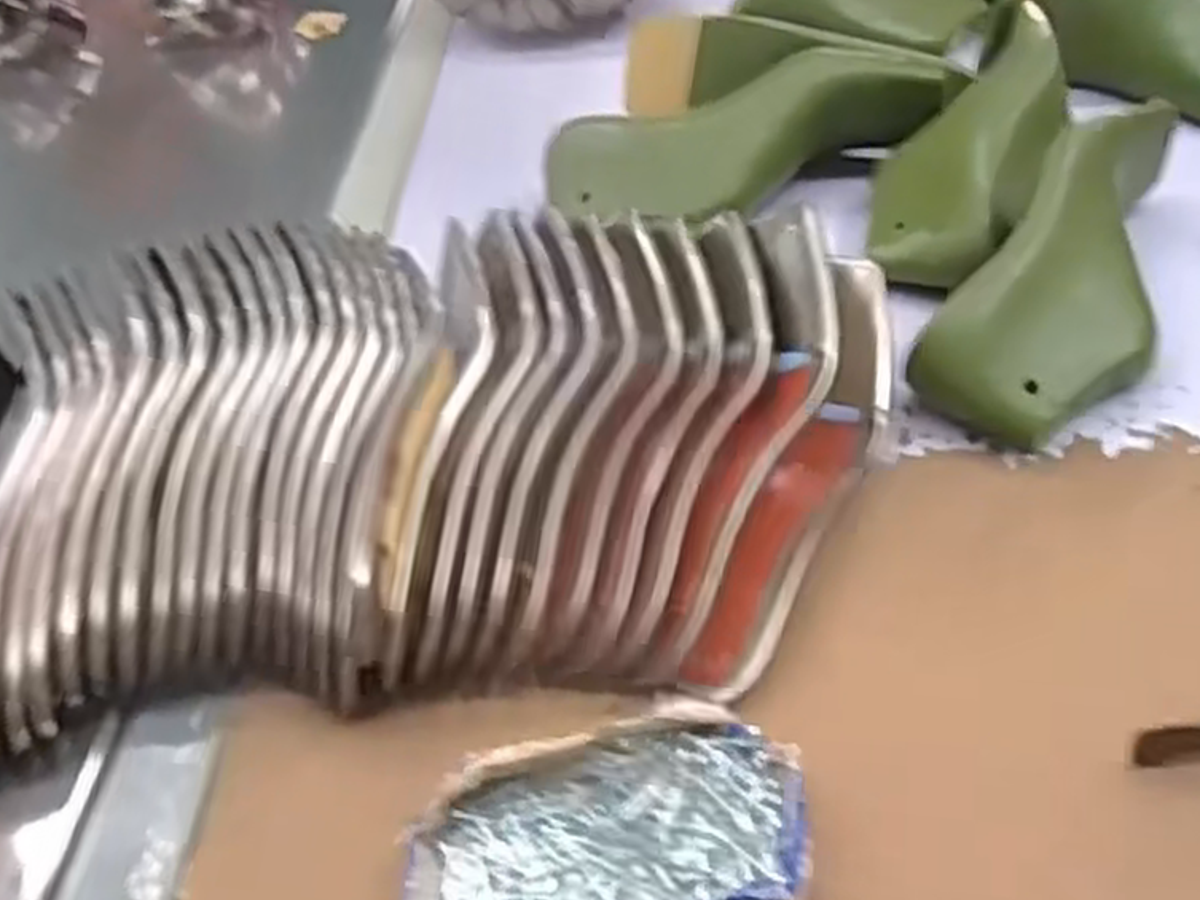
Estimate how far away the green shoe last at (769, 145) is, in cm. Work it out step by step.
Edge pixels: (547, 201), (945, 80)
Actual size ≈ 23.5 cm
Size in pixels = √((945 − 547)² + (201 − 80)²) = 416 px
Focal length ≈ 1230 px
Depth = focal length × actual size / size in pixels = 1230 × 23.5 / 416 = 69.5 cm
